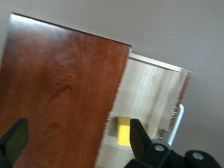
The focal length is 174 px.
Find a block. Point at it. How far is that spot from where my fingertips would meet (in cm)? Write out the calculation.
Where the fingertips would meet: pixel (78, 128), depth: about 16.4 cm
Block: pixel (123, 130), depth: about 39.7 cm
Forward = object depth - fingertip depth = 39.7 - 16.4 = 23.3 cm
Right of the fingertips: about 8.9 cm
Down from the fingertips: about 9.5 cm
Total distance = sqrt(forward^2 + right^2 + down^2) = sqrt(23.3^2 + 8.9^2 + 9.5^2) = 26.7 cm
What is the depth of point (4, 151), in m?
0.112
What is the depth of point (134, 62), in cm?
43.1
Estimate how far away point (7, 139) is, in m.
0.116
